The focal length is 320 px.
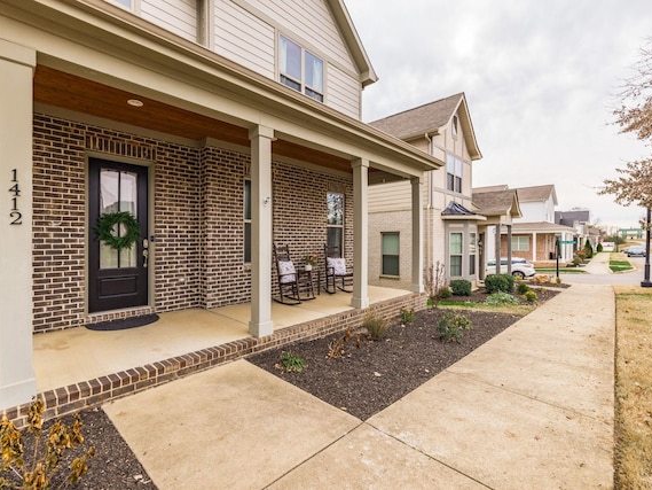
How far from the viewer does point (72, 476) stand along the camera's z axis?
1656mm

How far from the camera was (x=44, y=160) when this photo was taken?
3.99m

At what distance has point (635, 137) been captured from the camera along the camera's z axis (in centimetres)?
907

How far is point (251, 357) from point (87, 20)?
3643 mm

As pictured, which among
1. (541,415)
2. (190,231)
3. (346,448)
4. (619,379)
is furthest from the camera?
(190,231)

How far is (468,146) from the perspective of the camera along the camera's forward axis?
503 inches

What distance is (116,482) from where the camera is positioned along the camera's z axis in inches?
74.0

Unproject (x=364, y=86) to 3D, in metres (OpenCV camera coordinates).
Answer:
(1.02, -4.22, 8.64)

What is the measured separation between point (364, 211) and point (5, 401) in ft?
16.3

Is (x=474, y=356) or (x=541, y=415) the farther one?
(x=474, y=356)

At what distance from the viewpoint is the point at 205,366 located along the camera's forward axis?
351 centimetres

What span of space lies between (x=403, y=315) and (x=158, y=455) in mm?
4903

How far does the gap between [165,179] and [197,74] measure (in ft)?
7.74

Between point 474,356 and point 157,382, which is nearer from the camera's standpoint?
point 157,382

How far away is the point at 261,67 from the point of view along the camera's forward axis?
242 inches

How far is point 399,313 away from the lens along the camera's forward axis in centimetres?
669

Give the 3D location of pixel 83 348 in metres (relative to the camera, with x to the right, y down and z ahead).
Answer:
(-2.75, 1.17, 3.49)

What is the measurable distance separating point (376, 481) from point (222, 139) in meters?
5.28

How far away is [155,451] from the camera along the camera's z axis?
2176 mm

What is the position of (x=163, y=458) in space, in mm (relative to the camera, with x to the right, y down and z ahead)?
(-1103, 1442, 2118)

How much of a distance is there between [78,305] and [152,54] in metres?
3.48

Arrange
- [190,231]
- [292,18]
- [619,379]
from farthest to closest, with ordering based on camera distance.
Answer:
[292,18] > [190,231] > [619,379]

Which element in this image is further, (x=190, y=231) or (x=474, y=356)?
(x=190, y=231)
